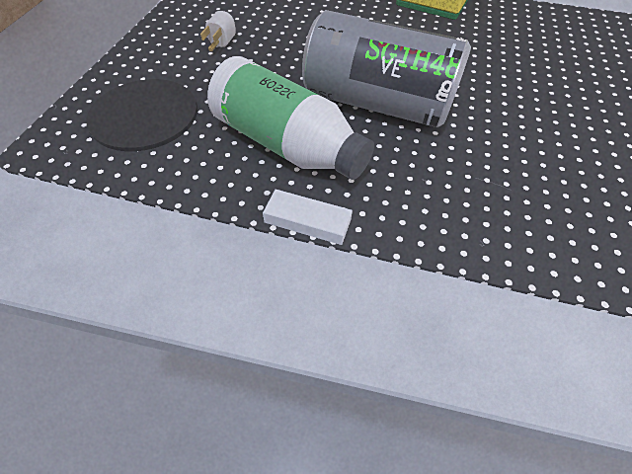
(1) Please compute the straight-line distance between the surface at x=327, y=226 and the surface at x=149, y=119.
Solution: Around 187 mm
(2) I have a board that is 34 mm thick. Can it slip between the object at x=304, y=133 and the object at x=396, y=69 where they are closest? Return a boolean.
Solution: False
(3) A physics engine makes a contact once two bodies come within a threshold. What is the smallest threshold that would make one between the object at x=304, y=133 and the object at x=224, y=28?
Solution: Around 83 mm
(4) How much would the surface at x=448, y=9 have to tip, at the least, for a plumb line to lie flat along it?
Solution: Around 2 degrees
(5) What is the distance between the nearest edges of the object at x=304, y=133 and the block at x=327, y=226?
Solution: Around 22 mm
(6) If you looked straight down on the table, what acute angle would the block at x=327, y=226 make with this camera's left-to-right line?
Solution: Around 19 degrees
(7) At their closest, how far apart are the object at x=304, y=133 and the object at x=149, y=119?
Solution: Around 26 mm
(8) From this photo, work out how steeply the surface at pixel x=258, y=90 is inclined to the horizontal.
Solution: Around 24 degrees
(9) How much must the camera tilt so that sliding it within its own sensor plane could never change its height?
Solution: Around 34 degrees
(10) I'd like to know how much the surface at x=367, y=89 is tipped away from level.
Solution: Around 87 degrees
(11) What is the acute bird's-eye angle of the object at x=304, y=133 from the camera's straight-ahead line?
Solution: Around 53 degrees
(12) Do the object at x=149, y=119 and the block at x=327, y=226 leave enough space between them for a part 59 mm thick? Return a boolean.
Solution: True
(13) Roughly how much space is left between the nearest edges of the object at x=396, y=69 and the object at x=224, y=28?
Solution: Around 105 mm
